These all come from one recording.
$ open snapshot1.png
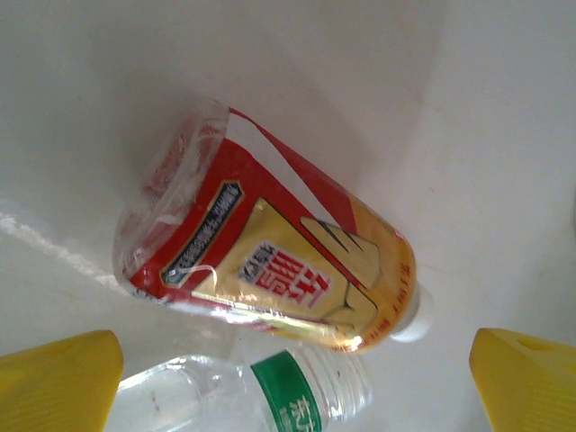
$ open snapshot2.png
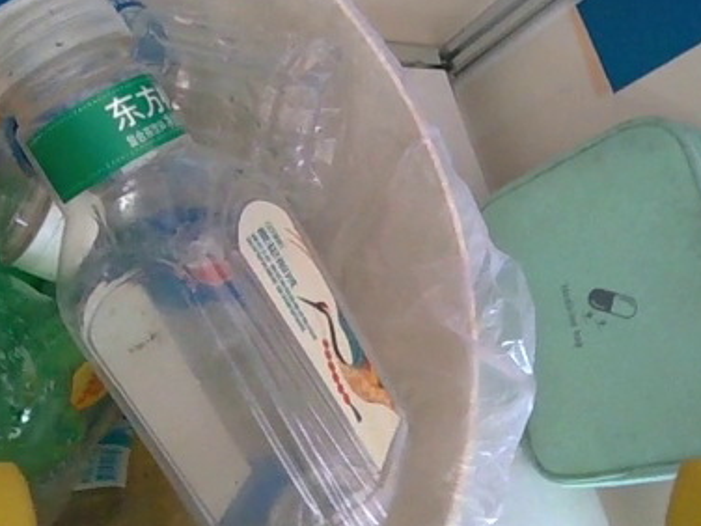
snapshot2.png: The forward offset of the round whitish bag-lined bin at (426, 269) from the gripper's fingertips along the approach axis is 14 cm.
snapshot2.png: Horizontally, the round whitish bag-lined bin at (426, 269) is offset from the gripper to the right.
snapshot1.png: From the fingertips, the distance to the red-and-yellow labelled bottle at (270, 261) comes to 2 cm.
